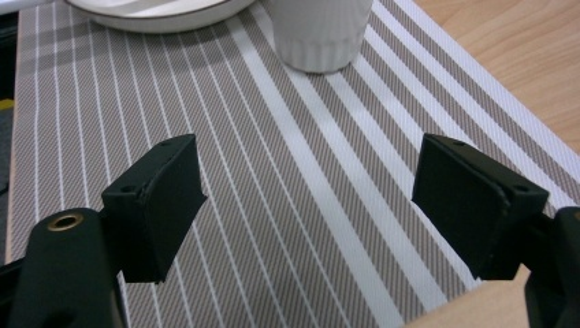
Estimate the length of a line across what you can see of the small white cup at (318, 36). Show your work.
Real size ≈ 5.7 cm
Edge pixels: (274, 36), (363, 36)
Size in pixels = 363 − 274 = 89 px
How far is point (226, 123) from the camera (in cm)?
18.5
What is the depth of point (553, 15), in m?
0.233
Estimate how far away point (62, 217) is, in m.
0.068
